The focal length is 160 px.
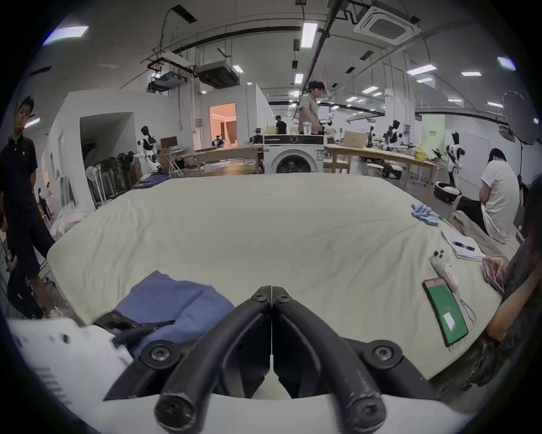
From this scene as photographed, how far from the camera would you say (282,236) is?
0.41 metres

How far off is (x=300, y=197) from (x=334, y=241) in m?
0.32

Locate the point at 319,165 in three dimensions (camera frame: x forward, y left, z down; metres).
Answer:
(1.475, -0.478, -0.500)

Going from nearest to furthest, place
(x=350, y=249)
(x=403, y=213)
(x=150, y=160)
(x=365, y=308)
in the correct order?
(x=365, y=308) < (x=350, y=249) < (x=403, y=213) < (x=150, y=160)

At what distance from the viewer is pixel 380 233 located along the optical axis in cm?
39.9

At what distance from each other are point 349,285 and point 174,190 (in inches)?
38.62

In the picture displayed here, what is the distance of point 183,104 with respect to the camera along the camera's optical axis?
4473 millimetres

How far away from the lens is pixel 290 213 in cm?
53.2

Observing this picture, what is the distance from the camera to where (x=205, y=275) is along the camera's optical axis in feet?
0.97

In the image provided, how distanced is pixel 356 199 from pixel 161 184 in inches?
49.79

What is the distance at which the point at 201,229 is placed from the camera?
45.7 centimetres

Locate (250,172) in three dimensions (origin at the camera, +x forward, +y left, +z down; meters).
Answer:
(1.808, 0.238, -0.522)

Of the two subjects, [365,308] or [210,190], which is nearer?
[365,308]

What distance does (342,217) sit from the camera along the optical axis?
495 mm

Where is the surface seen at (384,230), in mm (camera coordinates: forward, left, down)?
(409, -345, 42)

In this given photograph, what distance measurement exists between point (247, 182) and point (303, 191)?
34.8cm

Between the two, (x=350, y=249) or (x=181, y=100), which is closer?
(x=350, y=249)

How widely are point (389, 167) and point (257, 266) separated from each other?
4.31m

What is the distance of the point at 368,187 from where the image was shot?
2.593 feet

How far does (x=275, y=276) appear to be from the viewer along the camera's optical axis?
0.29 m

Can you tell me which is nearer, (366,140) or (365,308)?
(365,308)

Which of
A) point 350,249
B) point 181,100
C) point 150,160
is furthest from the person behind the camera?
point 181,100

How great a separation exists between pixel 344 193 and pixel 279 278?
1.889 feet
